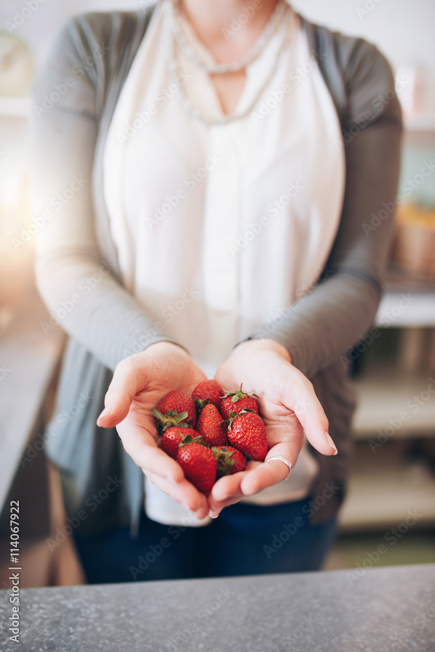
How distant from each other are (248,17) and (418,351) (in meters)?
0.93

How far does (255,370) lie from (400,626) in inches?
8.4

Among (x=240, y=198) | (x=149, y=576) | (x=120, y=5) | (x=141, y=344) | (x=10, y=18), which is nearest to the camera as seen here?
(x=141, y=344)

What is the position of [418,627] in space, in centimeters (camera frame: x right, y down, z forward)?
(14, 22, 36)

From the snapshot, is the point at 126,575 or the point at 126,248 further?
the point at 126,575

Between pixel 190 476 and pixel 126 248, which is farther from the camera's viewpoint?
pixel 126 248

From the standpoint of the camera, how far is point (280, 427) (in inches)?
12.9

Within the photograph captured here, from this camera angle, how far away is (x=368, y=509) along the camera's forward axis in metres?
1.11

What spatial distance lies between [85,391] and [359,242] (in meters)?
0.29

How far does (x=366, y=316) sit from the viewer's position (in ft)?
1.56

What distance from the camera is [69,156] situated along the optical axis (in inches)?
16.2

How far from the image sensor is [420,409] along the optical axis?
1.10 m

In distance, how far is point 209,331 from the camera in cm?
45

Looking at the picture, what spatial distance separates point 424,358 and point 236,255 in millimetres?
881

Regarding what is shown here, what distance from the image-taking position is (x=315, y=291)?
455 millimetres

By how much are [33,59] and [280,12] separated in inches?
12.4

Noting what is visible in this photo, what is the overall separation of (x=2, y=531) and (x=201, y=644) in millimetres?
189

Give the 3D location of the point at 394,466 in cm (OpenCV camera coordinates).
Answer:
(43, 34, 120)

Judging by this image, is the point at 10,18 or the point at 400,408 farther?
the point at 400,408

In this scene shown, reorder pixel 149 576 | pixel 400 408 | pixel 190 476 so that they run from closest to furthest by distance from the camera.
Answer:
pixel 190 476
pixel 149 576
pixel 400 408

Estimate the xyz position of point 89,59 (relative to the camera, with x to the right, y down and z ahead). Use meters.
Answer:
(-0.10, -0.22, 0.40)

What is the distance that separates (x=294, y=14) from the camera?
1.50 ft

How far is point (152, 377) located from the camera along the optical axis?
0.33m
